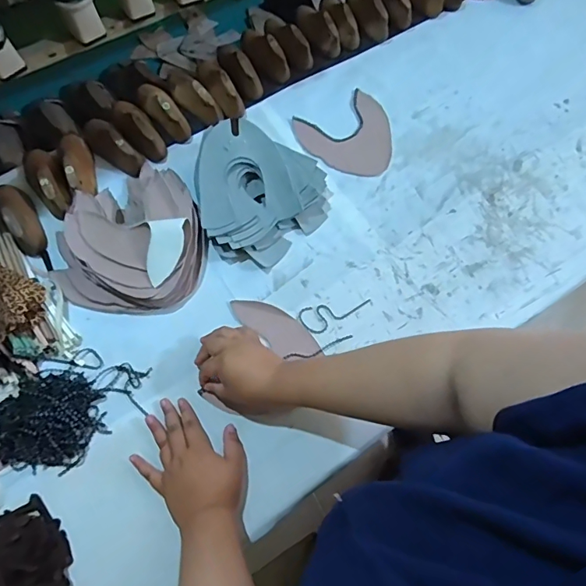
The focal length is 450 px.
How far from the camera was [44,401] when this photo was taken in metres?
0.58

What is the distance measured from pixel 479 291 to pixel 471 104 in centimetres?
37.9

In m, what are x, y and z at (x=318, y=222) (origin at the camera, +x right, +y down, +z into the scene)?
(0.041, -0.115, 0.732)

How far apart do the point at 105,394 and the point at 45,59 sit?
0.54 meters

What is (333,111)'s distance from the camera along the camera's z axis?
0.82 meters

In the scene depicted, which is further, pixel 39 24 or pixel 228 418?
pixel 39 24

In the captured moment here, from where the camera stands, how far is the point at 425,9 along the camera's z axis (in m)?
0.90

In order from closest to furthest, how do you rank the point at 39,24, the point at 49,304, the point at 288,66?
the point at 49,304 → the point at 288,66 → the point at 39,24

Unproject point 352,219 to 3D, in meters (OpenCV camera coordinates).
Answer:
(0.098, -0.121, 0.737)

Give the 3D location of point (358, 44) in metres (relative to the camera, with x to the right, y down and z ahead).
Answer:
(0.126, -0.476, 0.858)

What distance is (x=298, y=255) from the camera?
710 mm

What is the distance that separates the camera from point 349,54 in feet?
2.89

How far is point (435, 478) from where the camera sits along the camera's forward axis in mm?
309

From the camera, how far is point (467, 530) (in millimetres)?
250

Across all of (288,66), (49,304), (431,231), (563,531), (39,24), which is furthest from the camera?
(39,24)

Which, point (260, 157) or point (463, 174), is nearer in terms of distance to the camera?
point (260, 157)

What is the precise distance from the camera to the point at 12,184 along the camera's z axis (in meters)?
0.74

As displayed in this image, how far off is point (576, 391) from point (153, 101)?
73.9 cm

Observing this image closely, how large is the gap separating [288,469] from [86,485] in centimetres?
26.5

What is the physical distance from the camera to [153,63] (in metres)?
1.01

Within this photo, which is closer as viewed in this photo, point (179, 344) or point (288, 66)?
point (179, 344)

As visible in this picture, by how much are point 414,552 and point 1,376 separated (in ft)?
1.94

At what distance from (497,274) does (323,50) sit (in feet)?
1.72
